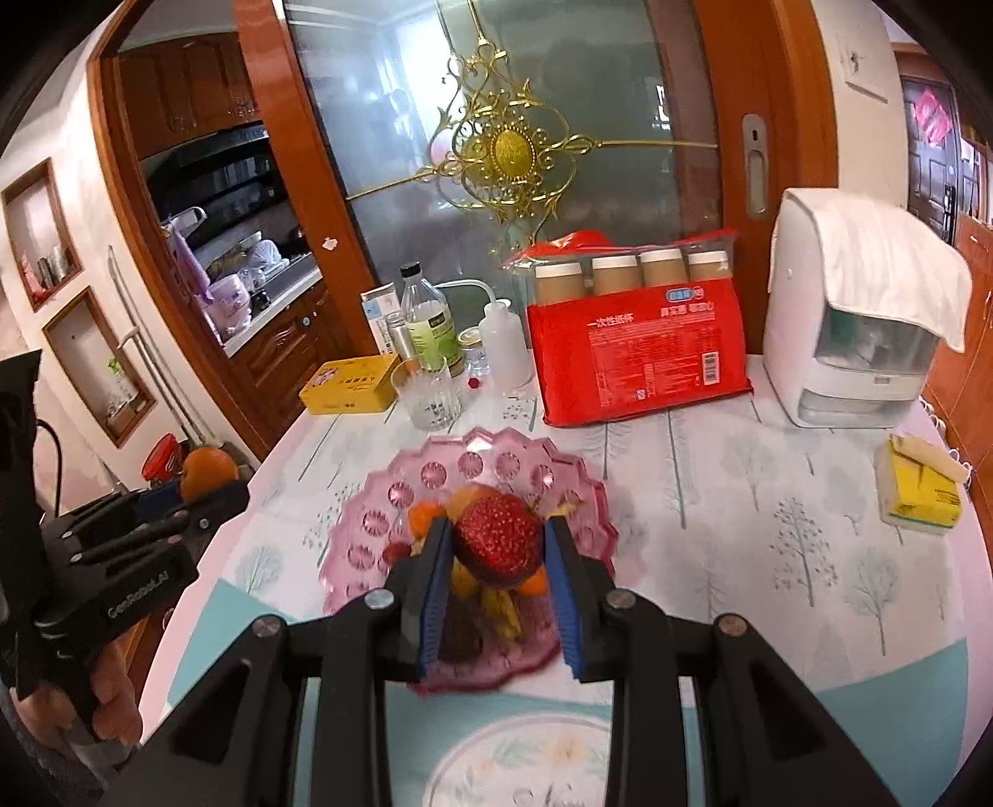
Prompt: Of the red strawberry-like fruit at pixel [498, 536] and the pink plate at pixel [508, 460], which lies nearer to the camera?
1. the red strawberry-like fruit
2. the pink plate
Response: 1. the red strawberry-like fruit

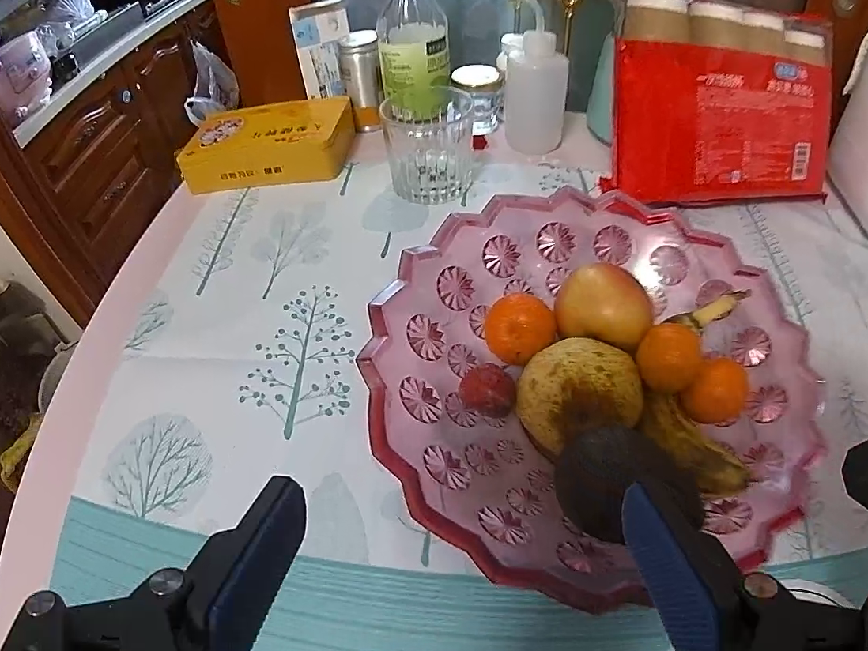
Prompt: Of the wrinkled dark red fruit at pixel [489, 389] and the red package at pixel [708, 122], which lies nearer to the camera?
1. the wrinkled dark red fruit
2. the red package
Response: 1. the wrinkled dark red fruit

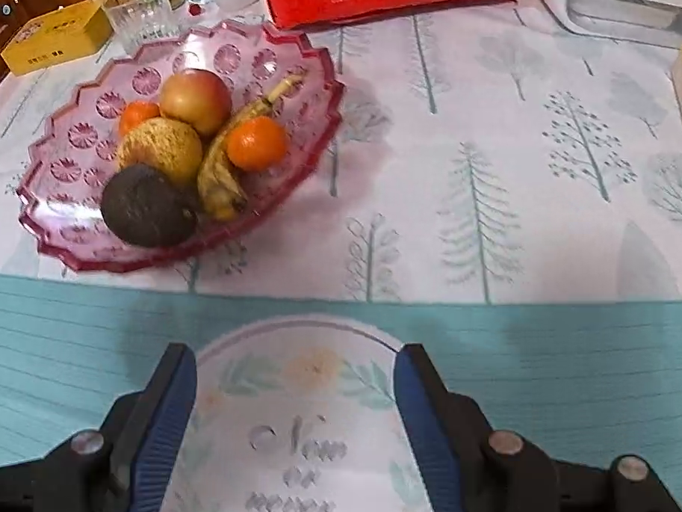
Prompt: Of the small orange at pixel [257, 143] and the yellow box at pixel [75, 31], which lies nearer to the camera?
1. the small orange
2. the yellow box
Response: 1. the small orange

